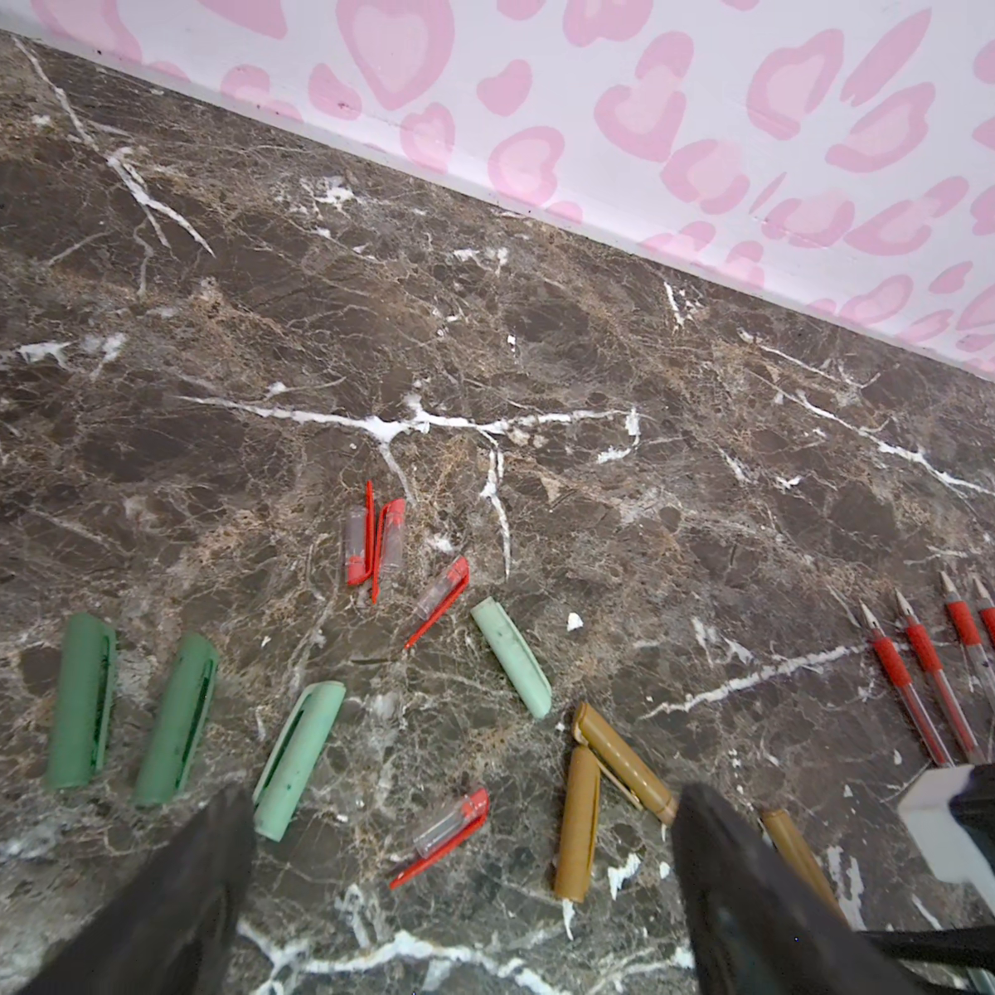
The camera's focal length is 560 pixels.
Q1. How far sideways, vertically and forward or back is the tan-brown pen cap located at column 580, row 817 from the tool tip in centimeters?
A1. The move is 5.2cm right, 14.8cm down and 10.2cm forward.

Q2. Based on this wrist cam shot, is the sage-green pen cap located at column 508, row 644 left of where the TCP is now?
A2. No

Q3. What is the depth gap between the gripper fingertips and the sage-green pen cap located at column 508, row 644, along the approach direction only in centimeters?
A3. Still 15.0cm.

